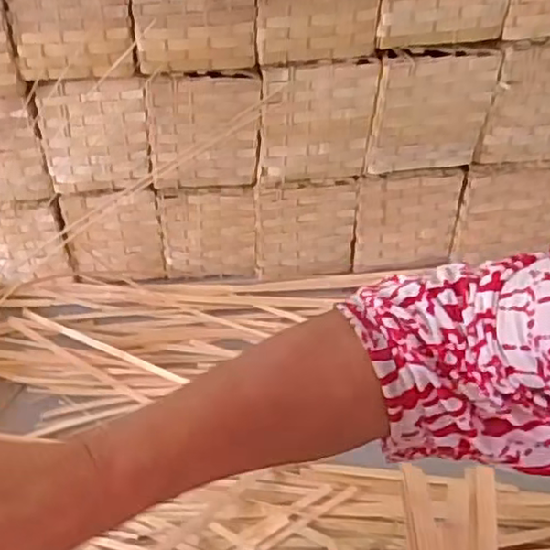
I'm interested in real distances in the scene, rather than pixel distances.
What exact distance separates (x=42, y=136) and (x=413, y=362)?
0.897 m

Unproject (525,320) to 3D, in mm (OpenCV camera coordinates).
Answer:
(109, 20, 313)

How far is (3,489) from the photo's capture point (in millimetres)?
230

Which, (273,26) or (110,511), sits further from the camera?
(273,26)

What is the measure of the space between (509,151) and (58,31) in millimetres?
763

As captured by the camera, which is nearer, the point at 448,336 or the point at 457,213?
the point at 448,336

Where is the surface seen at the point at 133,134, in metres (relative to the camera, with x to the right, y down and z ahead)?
(-0.250, -0.246, 1.062)

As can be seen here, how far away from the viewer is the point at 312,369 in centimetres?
32.2

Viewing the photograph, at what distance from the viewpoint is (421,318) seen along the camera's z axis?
33.6 centimetres

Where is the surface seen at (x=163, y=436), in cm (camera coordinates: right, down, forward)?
(-5.1, 7.1, 28.0)

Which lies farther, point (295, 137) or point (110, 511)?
point (295, 137)

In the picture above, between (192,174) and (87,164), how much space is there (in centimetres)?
18.9

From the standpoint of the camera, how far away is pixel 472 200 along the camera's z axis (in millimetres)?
1193

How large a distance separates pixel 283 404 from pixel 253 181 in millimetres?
856

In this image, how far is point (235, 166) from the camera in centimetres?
111.4

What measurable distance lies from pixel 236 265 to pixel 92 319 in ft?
0.996

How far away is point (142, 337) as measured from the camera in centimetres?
114.3

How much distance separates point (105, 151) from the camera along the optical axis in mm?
1073

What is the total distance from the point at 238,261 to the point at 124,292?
9.18 inches

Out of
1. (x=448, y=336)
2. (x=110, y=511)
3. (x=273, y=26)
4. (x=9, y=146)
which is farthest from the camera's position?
(x=9, y=146)

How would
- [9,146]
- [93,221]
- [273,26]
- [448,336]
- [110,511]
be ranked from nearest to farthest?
[110,511] < [448,336] < [273,26] < [9,146] < [93,221]

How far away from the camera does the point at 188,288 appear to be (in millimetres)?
1225

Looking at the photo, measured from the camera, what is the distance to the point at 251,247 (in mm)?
1236
